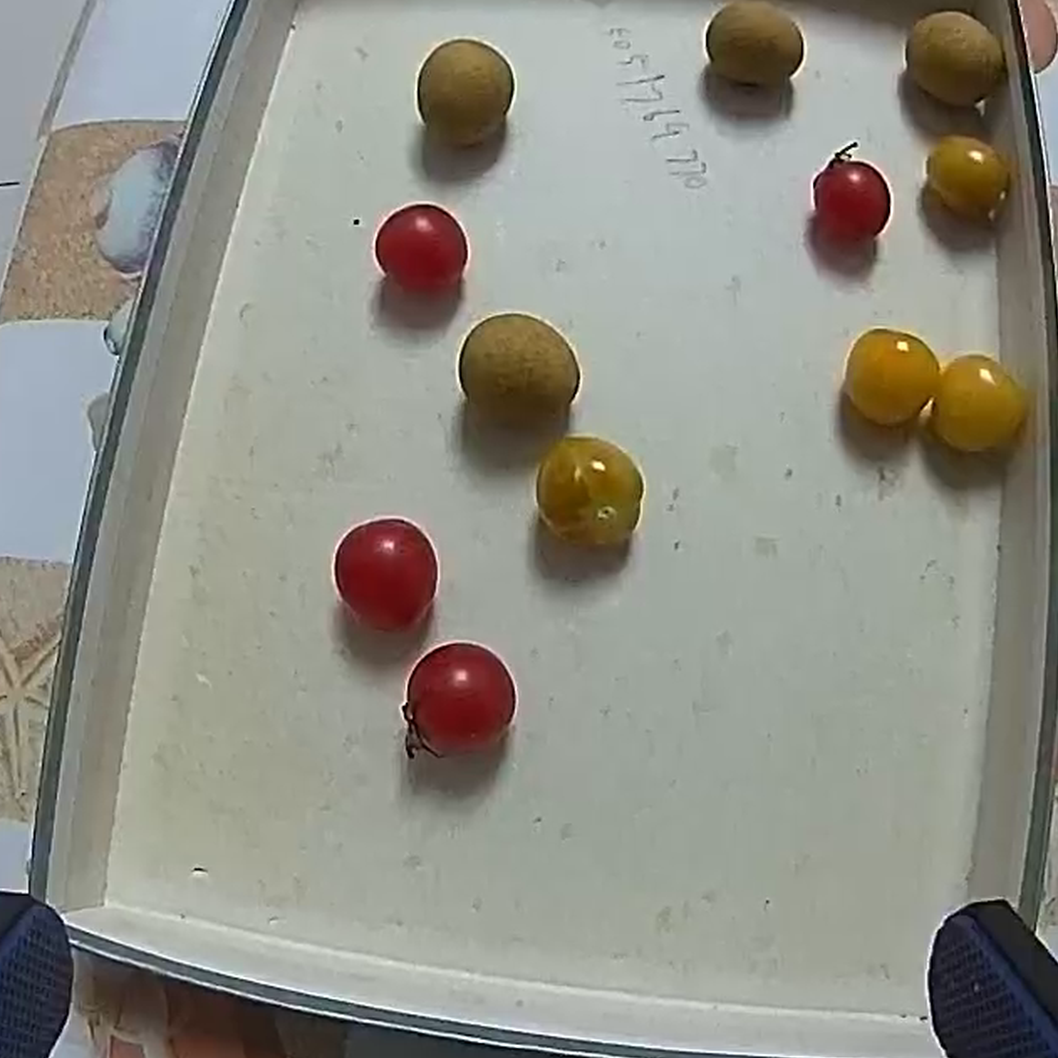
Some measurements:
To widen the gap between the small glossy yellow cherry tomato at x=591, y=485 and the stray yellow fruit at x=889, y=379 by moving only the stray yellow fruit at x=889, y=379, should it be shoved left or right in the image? right
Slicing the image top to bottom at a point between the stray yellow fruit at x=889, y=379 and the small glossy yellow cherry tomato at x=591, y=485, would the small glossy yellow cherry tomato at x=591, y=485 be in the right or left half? left
